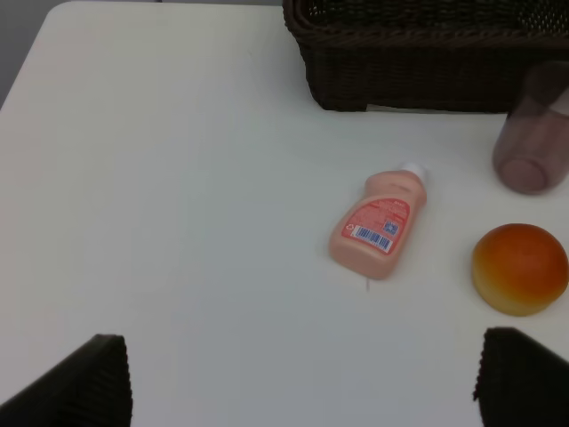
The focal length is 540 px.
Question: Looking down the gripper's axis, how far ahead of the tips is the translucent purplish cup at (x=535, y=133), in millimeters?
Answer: 326 millimeters

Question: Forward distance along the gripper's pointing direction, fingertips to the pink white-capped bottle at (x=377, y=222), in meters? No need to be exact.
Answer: 0.29 meters

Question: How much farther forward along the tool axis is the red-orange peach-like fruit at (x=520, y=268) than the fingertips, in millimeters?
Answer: 247 millimeters

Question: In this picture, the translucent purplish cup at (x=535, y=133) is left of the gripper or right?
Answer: right

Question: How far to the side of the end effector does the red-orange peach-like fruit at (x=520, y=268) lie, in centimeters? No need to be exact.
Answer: right: 17 centimeters

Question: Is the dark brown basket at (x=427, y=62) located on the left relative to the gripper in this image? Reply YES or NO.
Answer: NO

